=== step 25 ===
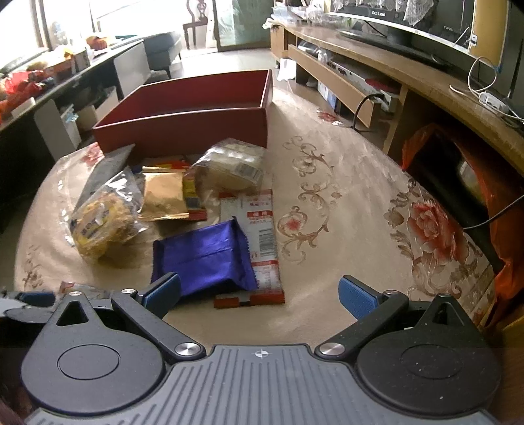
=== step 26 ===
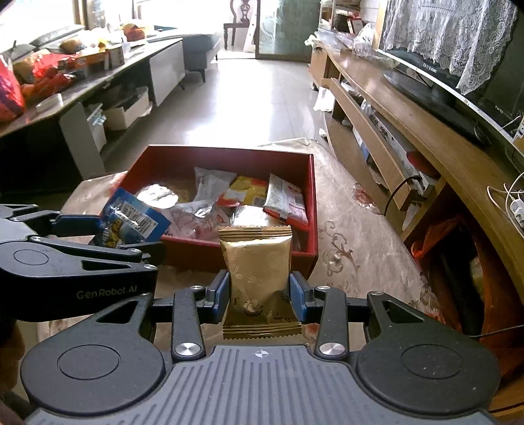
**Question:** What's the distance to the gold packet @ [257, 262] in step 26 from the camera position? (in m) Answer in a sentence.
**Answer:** The gold packet @ [257, 262] in step 26 is at a depth of 0.14 m.

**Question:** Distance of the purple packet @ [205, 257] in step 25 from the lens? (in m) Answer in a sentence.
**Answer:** The distance between the camera and the purple packet @ [205, 257] in step 25 comes out to 0.22 m.

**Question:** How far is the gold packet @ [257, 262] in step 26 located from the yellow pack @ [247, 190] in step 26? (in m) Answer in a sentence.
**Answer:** Between the gold packet @ [257, 262] in step 26 and the yellow pack @ [247, 190] in step 26, the distance is 0.22 m.

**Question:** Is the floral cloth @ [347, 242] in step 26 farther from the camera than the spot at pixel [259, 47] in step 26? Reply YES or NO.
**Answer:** NO

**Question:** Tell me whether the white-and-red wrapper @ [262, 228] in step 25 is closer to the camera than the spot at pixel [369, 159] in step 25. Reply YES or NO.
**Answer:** YES

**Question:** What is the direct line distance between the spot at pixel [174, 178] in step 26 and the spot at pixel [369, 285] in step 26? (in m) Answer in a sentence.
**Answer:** The direct distance between the spot at pixel [174, 178] in step 26 and the spot at pixel [369, 285] in step 26 works out to 0.36 m.

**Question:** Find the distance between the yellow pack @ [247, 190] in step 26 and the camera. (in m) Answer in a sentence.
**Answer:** The distance between the camera and the yellow pack @ [247, 190] in step 26 comes out to 0.35 m.

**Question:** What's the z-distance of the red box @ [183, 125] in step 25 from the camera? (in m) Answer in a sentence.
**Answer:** The red box @ [183, 125] in step 25 is at a depth of 0.30 m.

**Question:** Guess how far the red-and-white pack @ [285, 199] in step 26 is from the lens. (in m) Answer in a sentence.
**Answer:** From the lens, the red-and-white pack @ [285, 199] in step 26 is about 0.32 m away.

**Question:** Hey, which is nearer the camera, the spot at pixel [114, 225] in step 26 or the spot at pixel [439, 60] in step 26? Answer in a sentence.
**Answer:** The nearer to the camera, of the spot at pixel [114, 225] in step 26 and the spot at pixel [439, 60] in step 26, is the spot at pixel [114, 225] in step 26.

